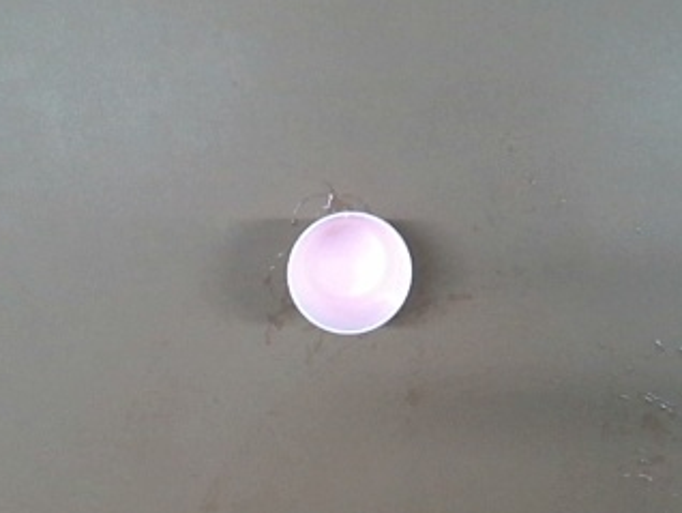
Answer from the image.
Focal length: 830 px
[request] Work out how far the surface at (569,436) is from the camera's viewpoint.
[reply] 0.620 meters from the camera.
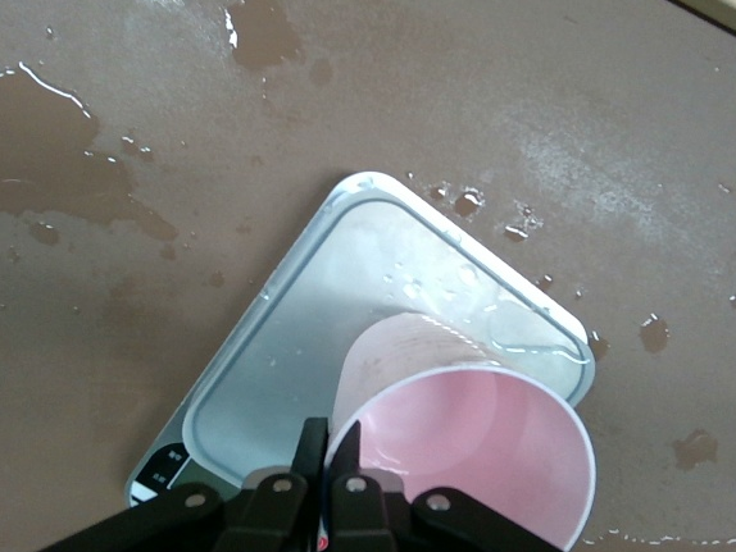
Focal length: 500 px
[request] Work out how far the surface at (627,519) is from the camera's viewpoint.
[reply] 0.282 meters from the camera.
